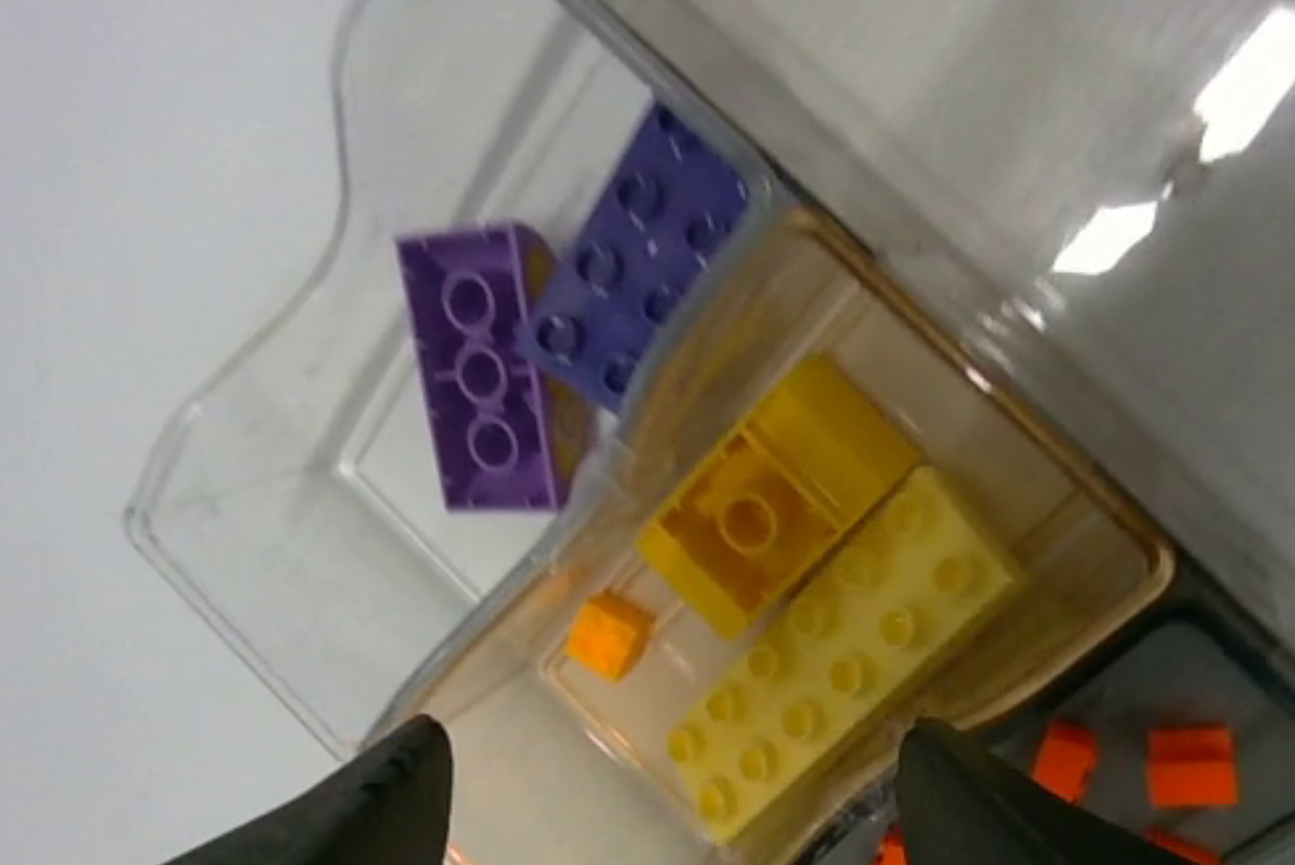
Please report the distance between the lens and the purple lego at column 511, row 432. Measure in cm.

23.6 cm.

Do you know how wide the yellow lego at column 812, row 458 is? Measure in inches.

1.2 in.

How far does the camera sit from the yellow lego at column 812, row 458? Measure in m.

0.211 m.

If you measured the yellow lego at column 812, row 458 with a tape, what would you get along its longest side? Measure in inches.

2.3 in.

